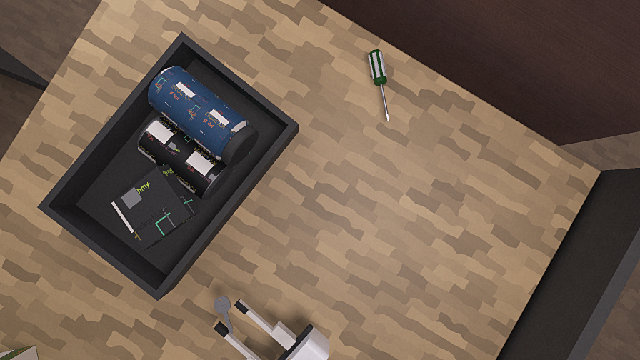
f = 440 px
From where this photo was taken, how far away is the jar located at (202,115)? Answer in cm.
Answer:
55.7cm.
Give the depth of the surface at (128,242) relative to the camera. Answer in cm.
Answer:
65.4cm.
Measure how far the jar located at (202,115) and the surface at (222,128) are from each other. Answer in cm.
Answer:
3.1cm.
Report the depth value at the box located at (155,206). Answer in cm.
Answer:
58.5cm.
